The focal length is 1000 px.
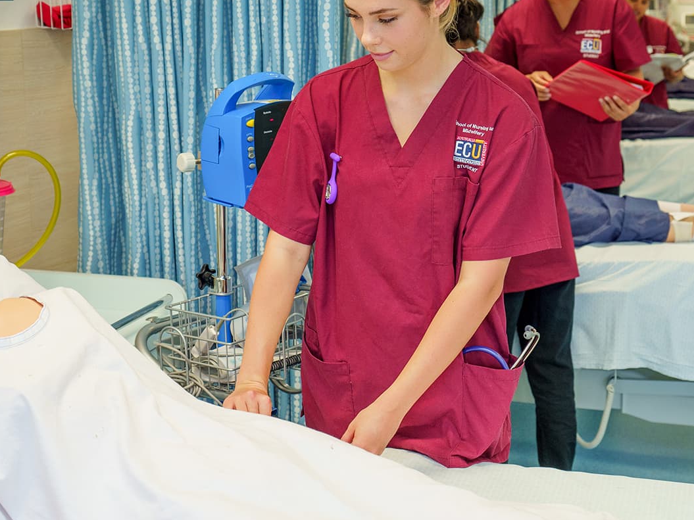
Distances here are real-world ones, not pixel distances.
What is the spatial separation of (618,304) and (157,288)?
1.20 meters

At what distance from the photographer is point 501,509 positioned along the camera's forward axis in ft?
4.63

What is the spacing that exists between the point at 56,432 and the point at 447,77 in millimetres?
838

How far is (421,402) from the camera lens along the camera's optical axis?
5.63ft

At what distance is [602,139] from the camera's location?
3514mm

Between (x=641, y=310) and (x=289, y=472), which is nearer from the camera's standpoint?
(x=289, y=472)

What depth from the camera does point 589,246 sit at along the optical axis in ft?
9.33

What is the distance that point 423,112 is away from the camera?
1.67 metres

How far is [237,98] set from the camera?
2047 mm

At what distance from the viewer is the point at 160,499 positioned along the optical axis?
1.34 metres

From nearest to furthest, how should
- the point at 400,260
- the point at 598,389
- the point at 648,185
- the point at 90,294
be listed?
the point at 400,260
the point at 90,294
the point at 598,389
the point at 648,185

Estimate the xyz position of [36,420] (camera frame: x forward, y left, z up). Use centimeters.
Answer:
(139, 42, -22)

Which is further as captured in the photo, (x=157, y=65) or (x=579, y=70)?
(x=579, y=70)

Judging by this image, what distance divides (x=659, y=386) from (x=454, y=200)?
134cm

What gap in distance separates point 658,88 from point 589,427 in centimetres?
248

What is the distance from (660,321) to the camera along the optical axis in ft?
8.57

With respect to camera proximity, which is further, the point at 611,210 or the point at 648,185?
the point at 648,185

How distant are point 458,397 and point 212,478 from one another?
20.1 inches

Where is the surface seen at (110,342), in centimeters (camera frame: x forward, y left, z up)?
(158, 37, -13)

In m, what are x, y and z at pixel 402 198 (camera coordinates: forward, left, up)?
(1.65, -0.09, 0.10)

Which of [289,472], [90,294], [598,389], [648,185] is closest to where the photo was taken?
[289,472]

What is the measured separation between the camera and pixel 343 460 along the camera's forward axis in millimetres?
1438

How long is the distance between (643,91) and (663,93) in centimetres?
217
